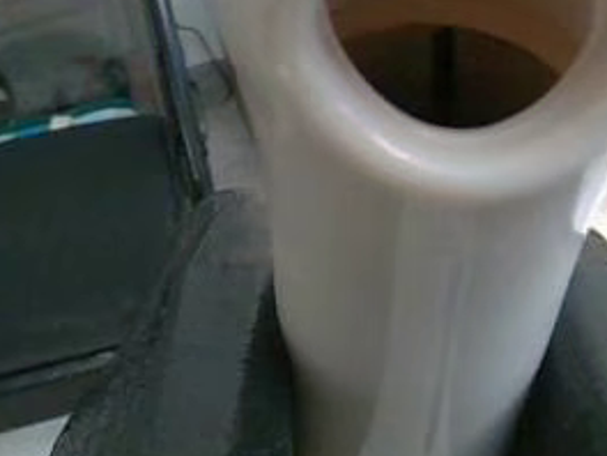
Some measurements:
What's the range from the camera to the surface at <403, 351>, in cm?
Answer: 6.5
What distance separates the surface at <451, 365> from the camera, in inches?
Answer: 2.6
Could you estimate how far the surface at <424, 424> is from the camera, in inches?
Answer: 2.8
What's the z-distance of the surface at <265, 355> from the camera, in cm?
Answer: 7.3
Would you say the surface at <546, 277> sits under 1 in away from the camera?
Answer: nope
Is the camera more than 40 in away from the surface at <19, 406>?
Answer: nope
